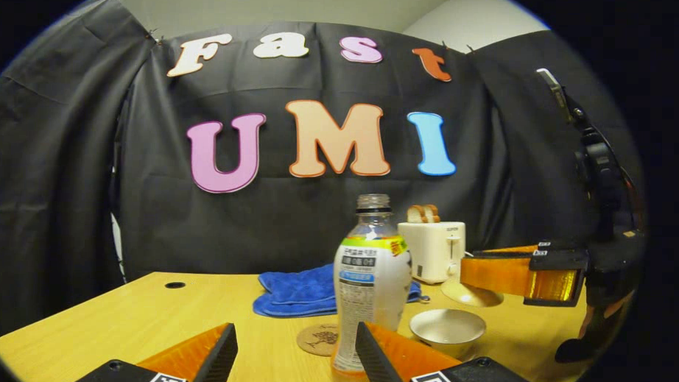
Prompt: How far back from the lens is the spot at 454,237?
Response: 54 cm

Prompt: Please give distance of the spot at 149,283 from the spot at 297,178.
Response: 58 cm

Prompt: Tell me the distance from the viewpoint to the spot at 370,299.
Response: 16 cm

Prompt: Depth estimate for the spot at 133,249, please.
Response: 53 cm

Prompt: Please tell me the depth of the spot at 297,178 as seen from the camera.
Response: 76 cm

Prompt: From the camera's point of view, is the spot at 149,283 or the spot at 180,133 farther away?
Response: the spot at 180,133

